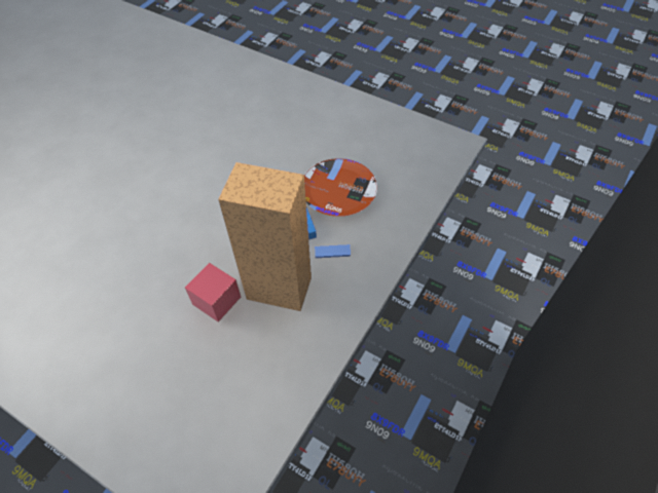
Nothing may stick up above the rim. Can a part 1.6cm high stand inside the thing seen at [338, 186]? No
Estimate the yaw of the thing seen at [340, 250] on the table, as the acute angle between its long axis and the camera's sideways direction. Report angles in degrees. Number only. 3
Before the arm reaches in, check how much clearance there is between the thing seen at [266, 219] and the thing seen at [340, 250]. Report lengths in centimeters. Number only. 4.0
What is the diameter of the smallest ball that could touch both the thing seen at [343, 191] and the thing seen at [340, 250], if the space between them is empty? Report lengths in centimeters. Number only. 5.9
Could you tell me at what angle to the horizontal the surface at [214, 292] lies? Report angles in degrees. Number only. 1
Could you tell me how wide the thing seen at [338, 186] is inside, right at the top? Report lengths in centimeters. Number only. 14.2
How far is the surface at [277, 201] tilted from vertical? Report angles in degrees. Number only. 90
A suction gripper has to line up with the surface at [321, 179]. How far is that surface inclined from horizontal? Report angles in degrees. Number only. 1
